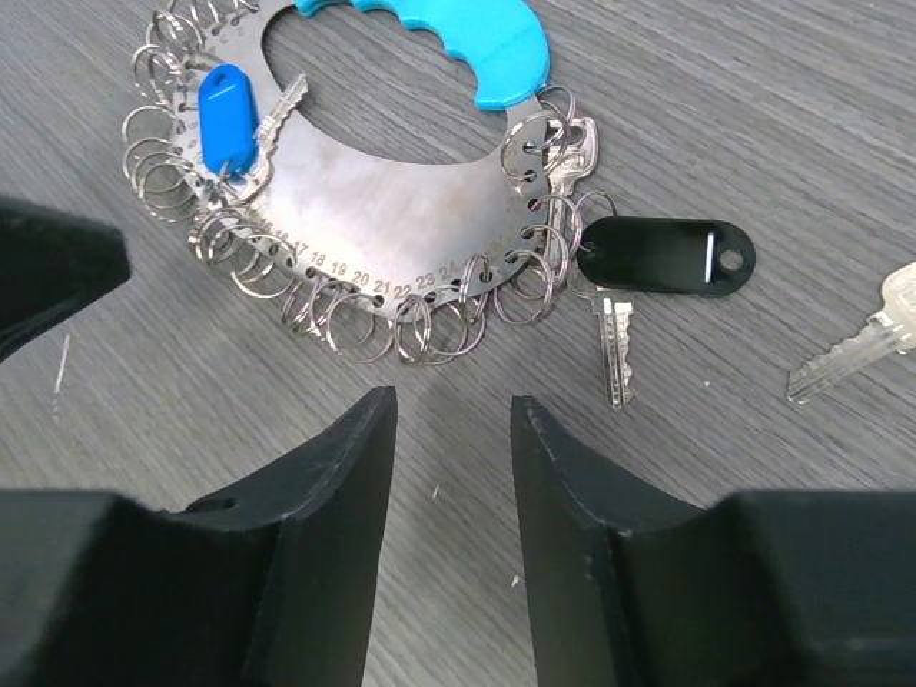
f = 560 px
Width of the black tag at pixel (x=666, y=258) please.
1. 82 millimeters
2. 34 millimeters
3. 22 millimeters
4. 53 millimeters
Answer:
3
depth of the loose silver key at pixel (x=859, y=345)
1. 301 millimeters
2. 143 millimeters
Answer:
2
Quick check: how far is the black tag at pixel (x=666, y=258) from the loose silver key at pixel (x=859, y=345)?
1. 34 millimeters
2. 53 millimeters
3. 84 millimeters
Answer:
2
How long is the black tag at pixel (x=666, y=258) in reality?
1. 226 millimeters
2. 22 millimeters
3. 48 millimeters
4. 104 millimeters
Answer:
3
